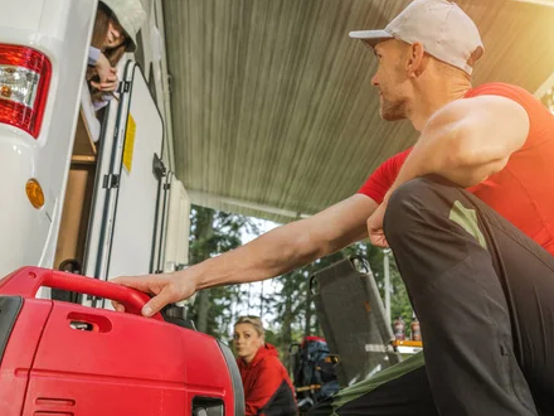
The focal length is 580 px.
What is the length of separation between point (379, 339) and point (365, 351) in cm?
12

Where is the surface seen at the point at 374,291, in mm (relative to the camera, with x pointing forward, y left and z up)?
(3418, -574, -493)

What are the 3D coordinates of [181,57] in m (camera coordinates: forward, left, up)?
(4.97, 0.81, 1.28)

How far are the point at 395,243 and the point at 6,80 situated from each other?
0.86 m

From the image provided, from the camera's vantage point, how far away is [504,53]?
411cm

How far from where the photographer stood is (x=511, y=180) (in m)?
1.20

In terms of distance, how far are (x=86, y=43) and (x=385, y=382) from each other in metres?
1.12

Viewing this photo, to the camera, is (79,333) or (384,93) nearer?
(79,333)

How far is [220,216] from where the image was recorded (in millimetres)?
18460

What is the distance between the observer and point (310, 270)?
19.5m

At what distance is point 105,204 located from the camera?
214cm

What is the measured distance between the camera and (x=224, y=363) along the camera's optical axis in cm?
107

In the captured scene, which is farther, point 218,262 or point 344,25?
point 344,25

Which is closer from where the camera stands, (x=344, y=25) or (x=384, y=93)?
(x=384, y=93)

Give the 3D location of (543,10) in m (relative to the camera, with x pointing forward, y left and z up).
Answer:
(3.66, -1.66, 1.23)

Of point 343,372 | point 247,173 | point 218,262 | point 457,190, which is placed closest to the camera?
point 457,190

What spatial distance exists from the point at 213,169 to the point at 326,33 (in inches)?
121

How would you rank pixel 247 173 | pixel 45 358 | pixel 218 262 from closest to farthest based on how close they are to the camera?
pixel 45 358
pixel 218 262
pixel 247 173

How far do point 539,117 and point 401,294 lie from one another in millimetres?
20937

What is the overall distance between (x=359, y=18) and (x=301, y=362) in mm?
4461

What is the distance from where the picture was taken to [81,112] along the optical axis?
2.08 m

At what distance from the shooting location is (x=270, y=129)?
222 inches

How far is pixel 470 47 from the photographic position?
1402 millimetres
